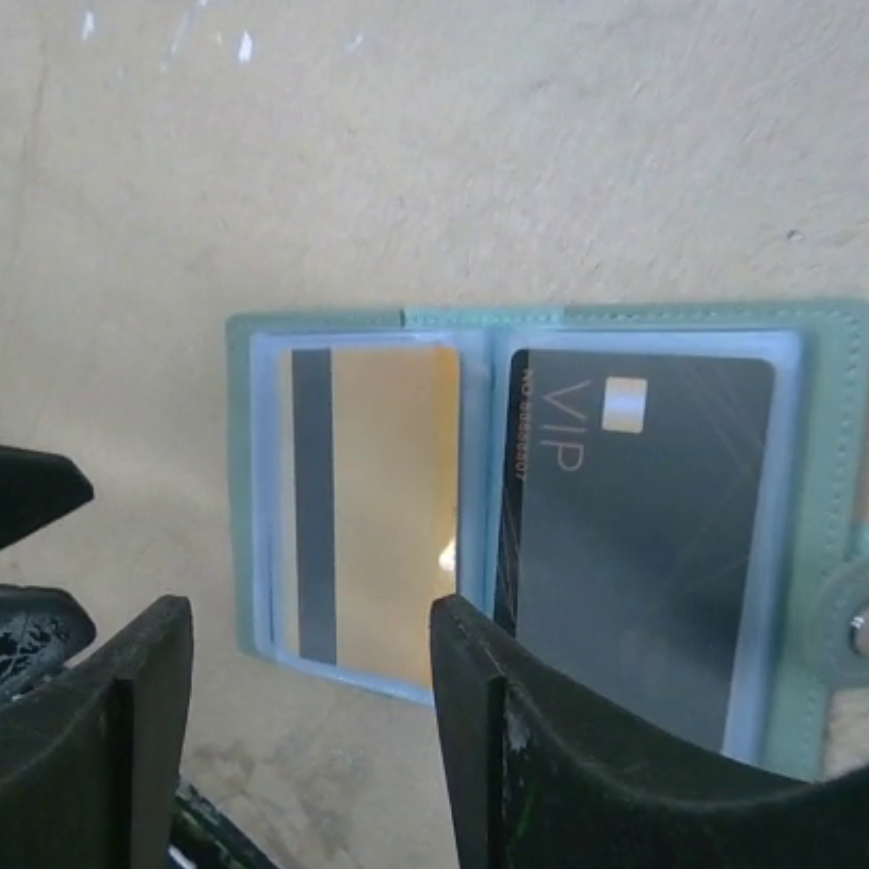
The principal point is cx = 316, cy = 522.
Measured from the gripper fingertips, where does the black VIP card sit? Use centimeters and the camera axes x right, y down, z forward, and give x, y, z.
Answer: (6.7, -2.4, 2.4)
